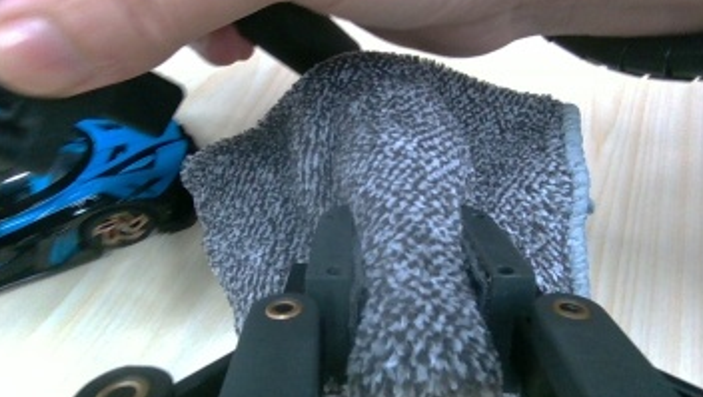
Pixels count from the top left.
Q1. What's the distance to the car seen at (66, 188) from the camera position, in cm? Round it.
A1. 14 cm.

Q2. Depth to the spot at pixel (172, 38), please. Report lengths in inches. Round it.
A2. 3 in.

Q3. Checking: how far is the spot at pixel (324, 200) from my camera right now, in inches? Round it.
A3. 4 in.

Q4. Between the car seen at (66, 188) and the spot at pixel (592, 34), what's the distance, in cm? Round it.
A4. 17 cm.

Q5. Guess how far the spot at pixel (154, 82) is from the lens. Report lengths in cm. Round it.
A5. 12 cm.

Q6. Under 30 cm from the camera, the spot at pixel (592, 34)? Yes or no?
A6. Yes.

